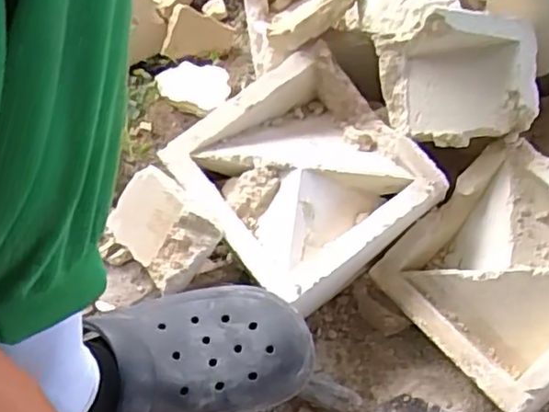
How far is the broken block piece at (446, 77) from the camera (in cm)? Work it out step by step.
Opposite edges: (379, 75), (537, 75)
True size ≈ 14.4 cm
Size in pixels = 537 - 379 = 158 px
Focal length ≈ 630 px
Depth = focal length · true size / size in pixels = 630 · 14.4 / 158 = 57.4 cm
